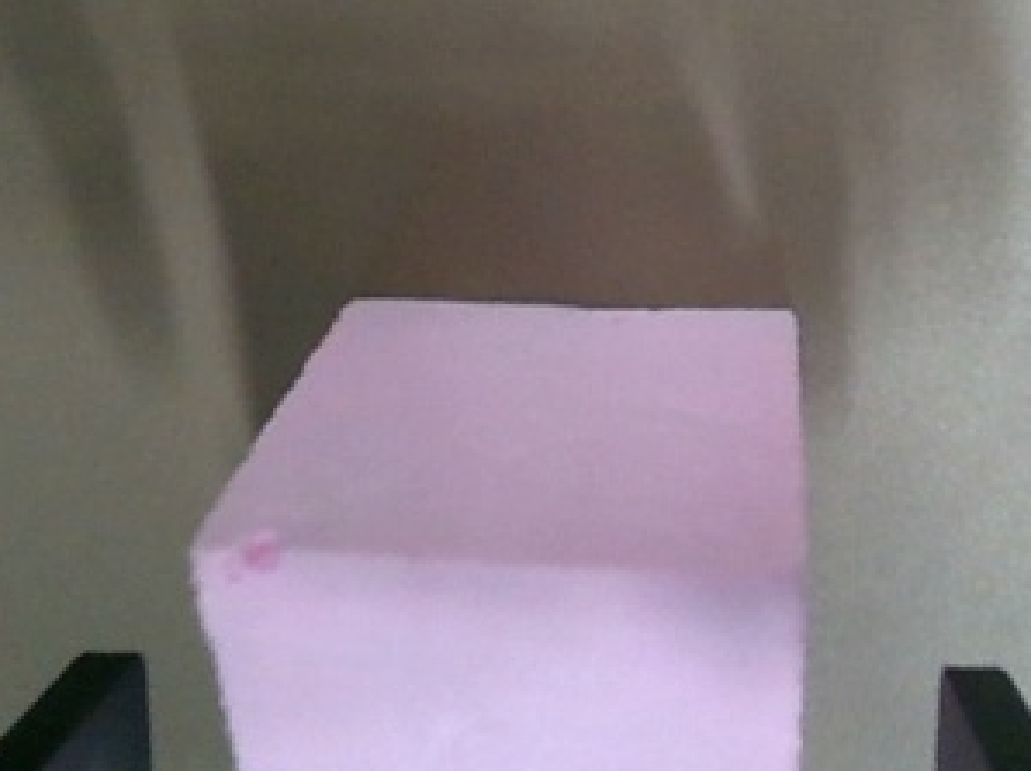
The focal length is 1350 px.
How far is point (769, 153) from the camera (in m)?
0.173
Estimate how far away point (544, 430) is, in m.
0.155
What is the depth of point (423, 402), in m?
0.161
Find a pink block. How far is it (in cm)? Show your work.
Pixel: (499, 558)
Opposite edges: (211, 649), (799, 658)
Apparent size = √((799 − 211)² + (658 − 649)²) = 588 px
Physical size ≈ 6.0 cm
Depth = focal length × physical size / apparent size = 1350 × 6.0 / 588 = 13.8 cm
